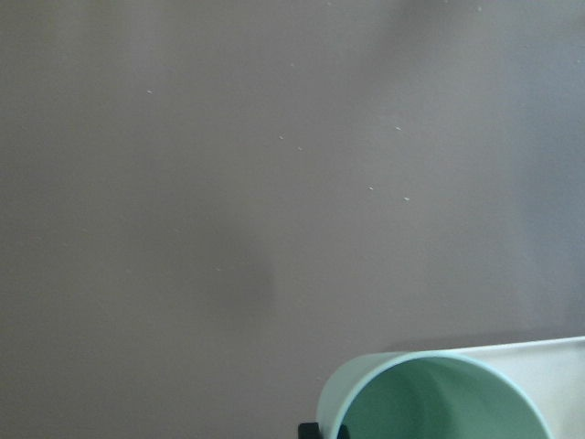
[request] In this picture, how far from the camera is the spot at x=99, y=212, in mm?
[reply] about 301 millimeters
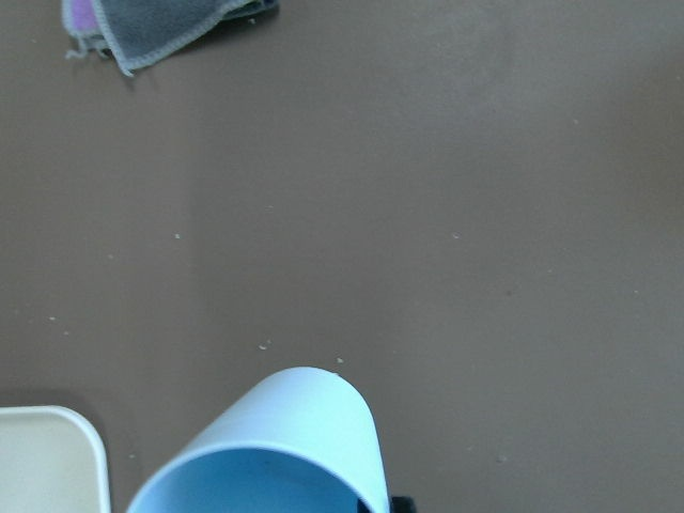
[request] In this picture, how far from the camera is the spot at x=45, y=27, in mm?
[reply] about 308 millimeters
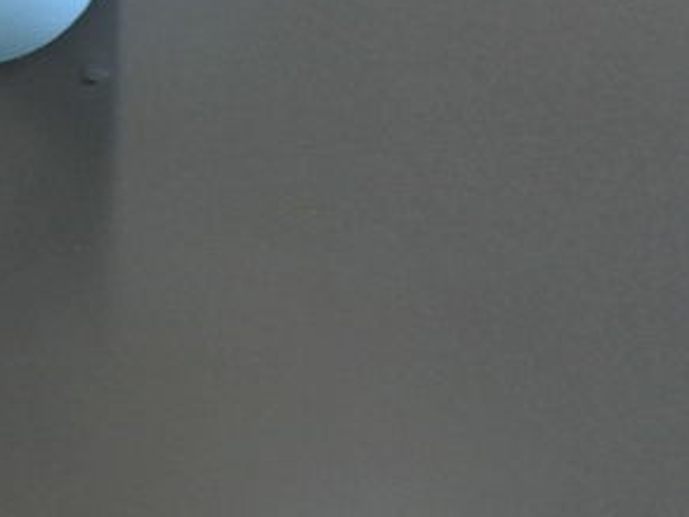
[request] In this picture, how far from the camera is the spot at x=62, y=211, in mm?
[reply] about 220 millimeters
